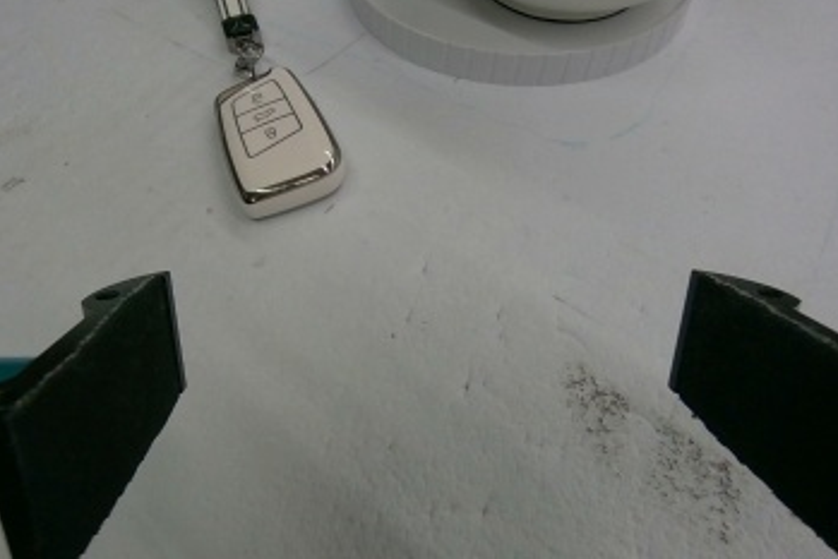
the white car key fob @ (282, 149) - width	1.4in
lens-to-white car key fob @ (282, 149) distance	7.3in
